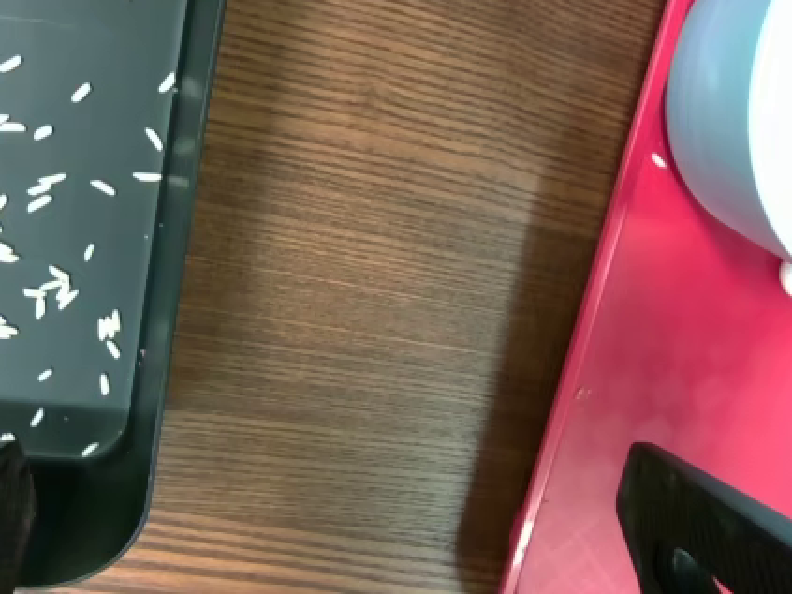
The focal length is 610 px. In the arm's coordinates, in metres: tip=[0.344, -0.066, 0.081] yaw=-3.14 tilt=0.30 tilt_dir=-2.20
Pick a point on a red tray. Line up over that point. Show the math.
Red tray: at (772, 385)
Where the gripper would land: (274, 304)
Offset right in the picture ≈ 0.186 m
Offset up in the picture ≈ -0.039 m
Picture right, in the arm's axes = (cos(yaw), sin(yaw)) = (cos(-3.14), sin(-3.14)) = (-1.000, -0.002)
Picture up, in the arm's axes = (-sin(yaw), cos(yaw)) = (0.002, -1.000)
Move = offset right · picture right + offset up · picture up = 0.186 · (-1.000, -0.002) + (-0.039) · (0.002, -1.000) = (-0.186, 0.039) m
Goal = tip + move = (0.344, -0.066) + (-0.186, 0.039) = (0.158, -0.027) m
Length of the move = √((-0.186)² + 0.039²) = 0.190 m
Lined up before the move (within 0.02 m)? 0.190 ≥ 0.02, so no
